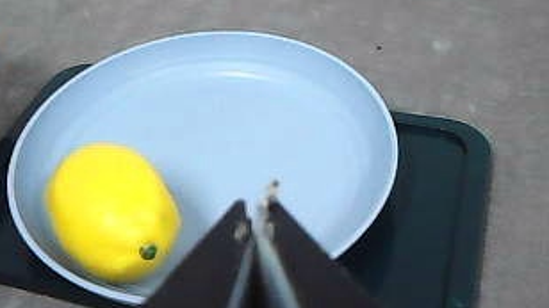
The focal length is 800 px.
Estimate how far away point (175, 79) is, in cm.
47.8
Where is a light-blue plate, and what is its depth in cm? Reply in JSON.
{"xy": [234, 113], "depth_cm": 46.0}
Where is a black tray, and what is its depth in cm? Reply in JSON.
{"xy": [416, 260], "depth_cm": 38.0}
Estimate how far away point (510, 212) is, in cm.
40.6
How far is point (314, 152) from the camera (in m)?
0.431
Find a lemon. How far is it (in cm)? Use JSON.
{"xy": [116, 219], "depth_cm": 34.7}
